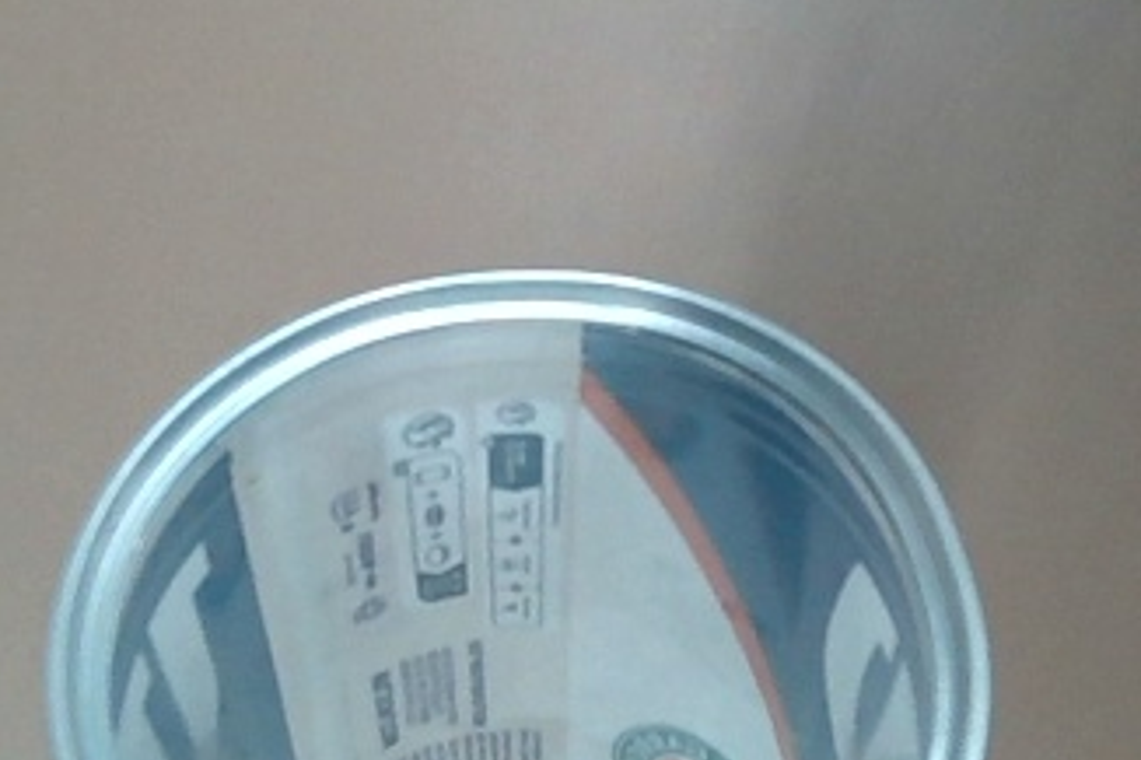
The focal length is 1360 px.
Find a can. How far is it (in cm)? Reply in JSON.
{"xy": [519, 660], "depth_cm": 16.2}
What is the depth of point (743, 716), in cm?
15.6
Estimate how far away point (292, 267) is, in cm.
42.2
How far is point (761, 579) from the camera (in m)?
0.145
